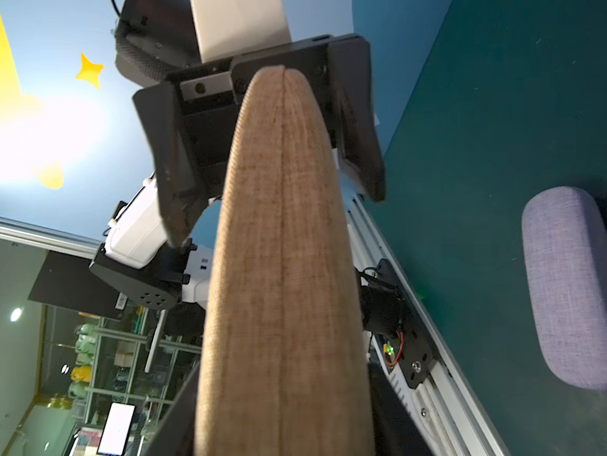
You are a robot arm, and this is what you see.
The distance between the camera and pixel (255, 406) comes out to 6.8 centimeters.
The range offset of pixel (49, 299) beyond the purple case at (575, 289) is 54.7 centimeters.
In this image, pixel (600, 307) is behind pixel (279, 144) by roughly 21.0 centimeters.
